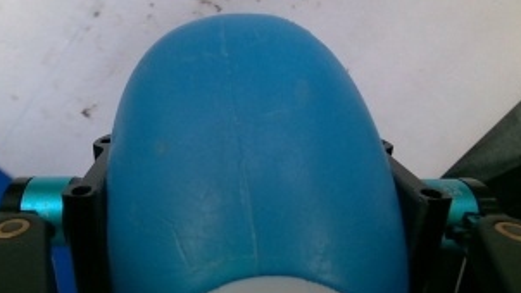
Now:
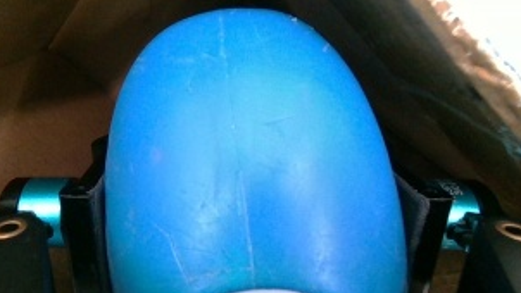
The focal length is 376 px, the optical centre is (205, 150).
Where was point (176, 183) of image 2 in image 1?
moved
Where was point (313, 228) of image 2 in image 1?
moved
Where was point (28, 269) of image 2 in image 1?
on the gripper
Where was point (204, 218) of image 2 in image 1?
moved
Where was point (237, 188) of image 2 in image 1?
moved
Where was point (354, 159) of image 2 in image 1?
moved
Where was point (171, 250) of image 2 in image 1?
moved
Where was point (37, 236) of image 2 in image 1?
on the gripper
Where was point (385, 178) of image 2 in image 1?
on the gripper
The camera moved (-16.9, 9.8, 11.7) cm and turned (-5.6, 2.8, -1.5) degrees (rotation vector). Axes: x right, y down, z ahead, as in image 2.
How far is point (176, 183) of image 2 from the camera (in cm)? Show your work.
Match in image 1: it moved, so can't triangulate
Depth by eye: about 7.1 cm
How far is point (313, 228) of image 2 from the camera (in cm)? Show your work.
Match in image 1: it moved, so can't triangulate
Depth by eye: about 6.7 cm
